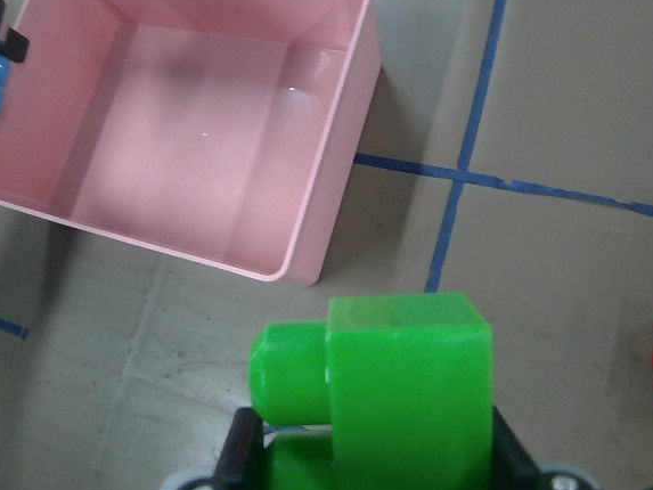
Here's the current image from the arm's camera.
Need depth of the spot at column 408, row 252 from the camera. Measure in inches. 17.4
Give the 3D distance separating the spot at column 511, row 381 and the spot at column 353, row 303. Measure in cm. 29.6
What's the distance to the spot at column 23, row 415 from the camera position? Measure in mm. 507
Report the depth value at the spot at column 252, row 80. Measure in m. 0.514
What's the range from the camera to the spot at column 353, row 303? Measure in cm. 15.0
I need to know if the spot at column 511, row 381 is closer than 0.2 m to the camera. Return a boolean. False
